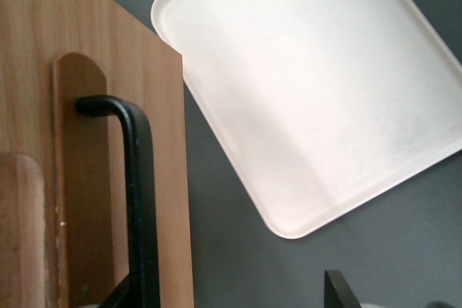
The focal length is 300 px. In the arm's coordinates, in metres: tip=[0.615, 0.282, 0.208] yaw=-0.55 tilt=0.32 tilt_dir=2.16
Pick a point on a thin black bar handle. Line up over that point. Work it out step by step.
Thin black bar handle: at (142, 218)
Spot straight below the gripper: (298, 214)
Error right in the image ≈ -0.025 m
Error up in the image ≈ 0.035 m
Image right, in the arm's axes = (cos(yaw), sin(yaw)) = (cos(-0.55), sin(-0.55)) = (0.853, -0.523)
Image up, in the arm's axes = (-sin(yaw), cos(yaw)) = (0.523, 0.853)
Move = error right × image right + error up × image up = -0.025 × (0.853, -0.523) + 0.035 × (0.523, 0.853) = (-0.003, 0.043) m
Goal = tip + move = (0.615, 0.282) + (-0.003, 0.043) = (0.612, 0.325) m
Distance to move = √((-0.003)² + 0.043²) = 0.043 m
Lined up to begin with (within 0.02 m)? 0.043 ≥ 0.02, so no
